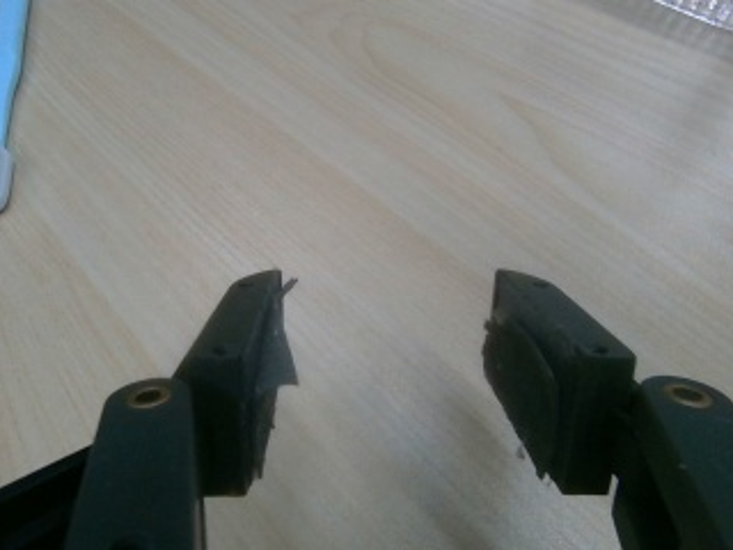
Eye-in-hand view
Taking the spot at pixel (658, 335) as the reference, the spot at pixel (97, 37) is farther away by 77 mm.
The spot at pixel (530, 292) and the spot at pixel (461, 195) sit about 76 mm from each other.
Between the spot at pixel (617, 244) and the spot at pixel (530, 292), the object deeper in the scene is the spot at pixel (617, 244).
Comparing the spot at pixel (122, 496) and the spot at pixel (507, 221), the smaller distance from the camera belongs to the spot at pixel (122, 496).
